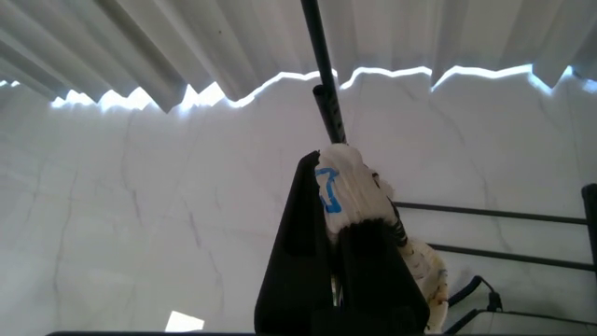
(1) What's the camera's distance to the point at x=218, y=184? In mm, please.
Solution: 1364 millimetres
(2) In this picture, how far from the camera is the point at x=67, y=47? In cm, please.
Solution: 144.8 centimetres
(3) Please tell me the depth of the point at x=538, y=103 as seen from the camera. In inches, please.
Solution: 45.4 inches
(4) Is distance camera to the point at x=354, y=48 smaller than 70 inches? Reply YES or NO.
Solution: YES
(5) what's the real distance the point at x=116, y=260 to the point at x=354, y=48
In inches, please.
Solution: 54.8 inches
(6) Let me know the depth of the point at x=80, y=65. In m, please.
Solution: 1.600 metres
